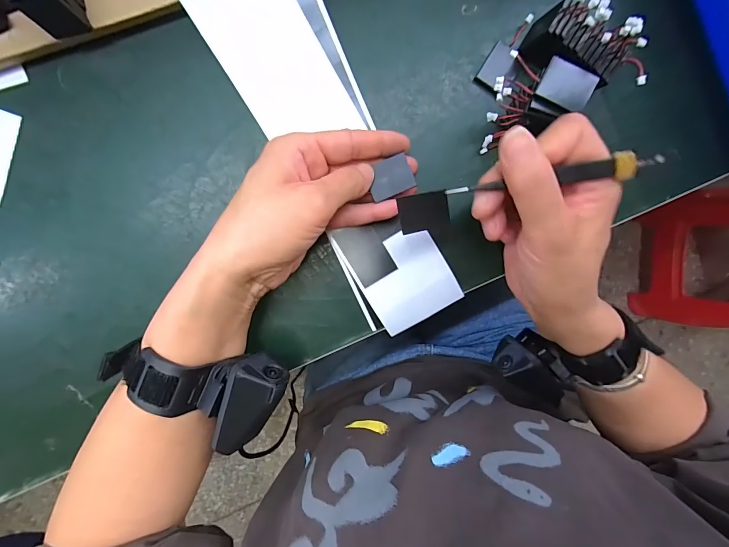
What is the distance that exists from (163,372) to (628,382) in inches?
12.12

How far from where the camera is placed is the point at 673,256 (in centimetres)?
90.1

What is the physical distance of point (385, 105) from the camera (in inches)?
10.16

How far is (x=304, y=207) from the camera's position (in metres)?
0.192

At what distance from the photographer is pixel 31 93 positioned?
24.8cm

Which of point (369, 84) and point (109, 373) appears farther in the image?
point (369, 84)

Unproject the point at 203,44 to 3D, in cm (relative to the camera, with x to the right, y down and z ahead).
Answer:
(-11.0, -15.6, 23.9)

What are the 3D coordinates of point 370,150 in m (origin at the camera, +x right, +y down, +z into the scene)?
(0.004, -0.082, 0.233)

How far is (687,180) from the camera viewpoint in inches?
10.72

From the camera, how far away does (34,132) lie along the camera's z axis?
25.0cm

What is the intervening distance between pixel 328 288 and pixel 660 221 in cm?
107.4

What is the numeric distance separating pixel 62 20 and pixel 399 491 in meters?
0.363

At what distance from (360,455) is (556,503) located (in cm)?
12.5

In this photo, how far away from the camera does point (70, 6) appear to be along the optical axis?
21.3 cm

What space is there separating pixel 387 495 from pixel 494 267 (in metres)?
0.176

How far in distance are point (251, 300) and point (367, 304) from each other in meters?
0.091

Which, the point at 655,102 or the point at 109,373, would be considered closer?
the point at 109,373

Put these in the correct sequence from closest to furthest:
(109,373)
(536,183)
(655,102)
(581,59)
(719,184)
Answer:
(536,183) < (109,373) < (581,59) < (655,102) < (719,184)

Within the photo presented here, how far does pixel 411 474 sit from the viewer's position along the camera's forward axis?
0.753 ft

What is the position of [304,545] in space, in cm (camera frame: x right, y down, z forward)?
(-3.6, 16.4, 21.1)

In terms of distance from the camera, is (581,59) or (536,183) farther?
(581,59)

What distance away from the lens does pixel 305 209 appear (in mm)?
193

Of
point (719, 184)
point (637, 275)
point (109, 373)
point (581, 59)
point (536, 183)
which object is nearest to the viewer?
point (536, 183)
